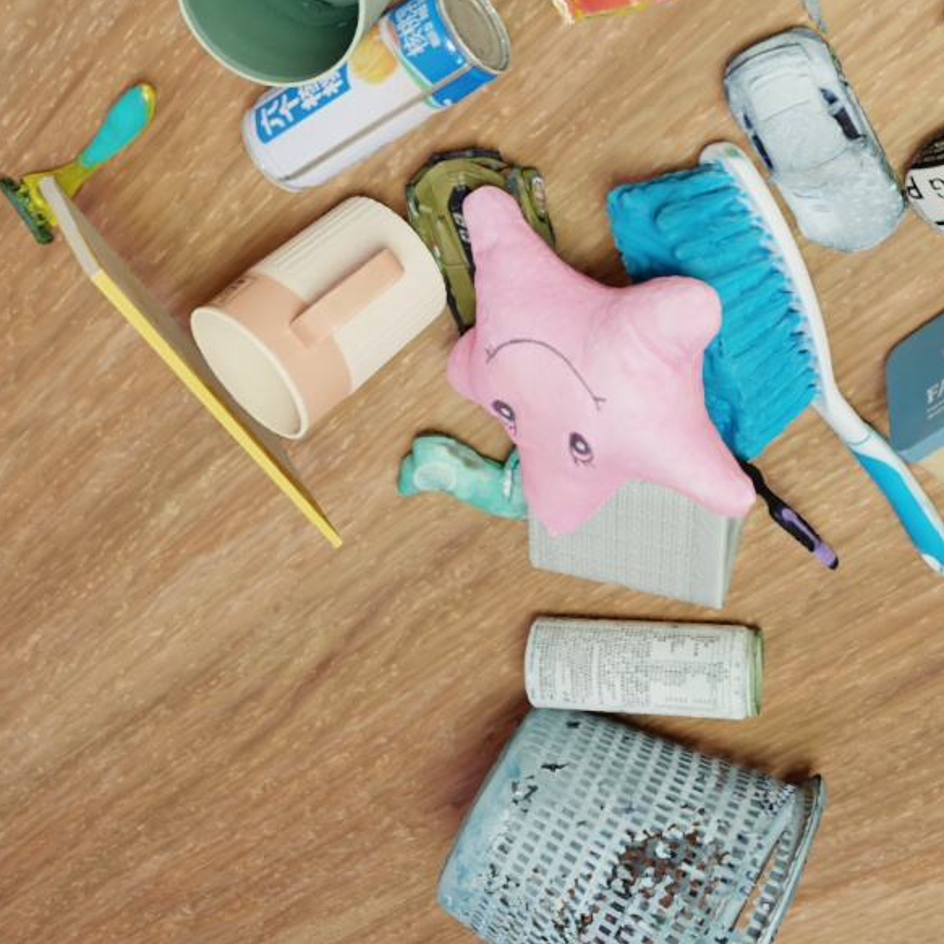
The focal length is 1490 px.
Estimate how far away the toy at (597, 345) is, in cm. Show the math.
Edge pixels: (472, 191), (742, 516)
True span ≈ 20.8 cm
Apparent span = √((742 - 472)² + (516 - 191)²) = 423 px
Depth = focal length × true span / apparent span = 1490 × 20.8 / 423 = 73.3 cm
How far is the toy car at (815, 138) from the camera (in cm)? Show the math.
Edge pixels: (760, 41), (869, 249)
True span ≈ 11.3 cm
Apparent span = √((869 - 760)² + (249 - 41)²) = 235 px
Depth = focal length × true span / apparent span = 1490 × 11.3 / 235 = 71.6 cm
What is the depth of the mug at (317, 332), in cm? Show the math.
Edge pixels: (224, 388), (420, 239)
True span ≈ 12.5 cm
Apparent span = √((420 - 224)² + (388 - 239)²) = 246 px
Depth = focal length × true span / apparent span = 1490 × 12.5 / 246 = 75.7 cm
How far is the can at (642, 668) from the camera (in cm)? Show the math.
Edge pixels: (524, 660), (762, 673)
True span ≈ 15.1 cm
Apparent span = √((762 - 524)² + (673 - 660)²) = 238 px
Depth = focal length × true span / apparent span = 1490 × 15.1 / 238 = 94.5 cm
